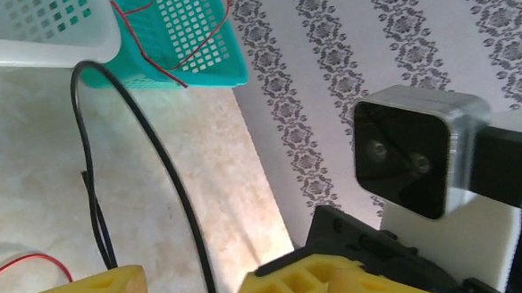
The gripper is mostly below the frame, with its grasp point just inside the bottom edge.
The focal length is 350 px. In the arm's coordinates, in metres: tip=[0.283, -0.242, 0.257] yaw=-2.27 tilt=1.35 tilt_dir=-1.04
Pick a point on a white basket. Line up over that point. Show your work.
White basket: pixel (32, 6)
Spot straight below the gripper: below the image
Gap right in the image ≈ -0.056 m
Gap up in the image ≈ 0.269 m
Image right, in the arm's axes = (cos(yaw), sin(yaw)) = (cos(-2.27), sin(-2.27)) = (-0.644, -0.765)
Image up, in the arm's axes = (-sin(yaw), cos(yaw)) = (0.765, -0.644)
Move = gap right × image right + gap up × image up = -0.056 × (-0.644, -0.765) + 0.269 × (0.765, -0.644) = (0.242, -0.130) m
Goal = tip + move = (0.283, -0.242) + (0.242, -0.130) = (0.525, -0.372) m
Distance to move = √(0.242² + (-0.130)²) = 0.275 m
Already lined up (within 0.02 m)? 0.275 ≥ 0.02, so no
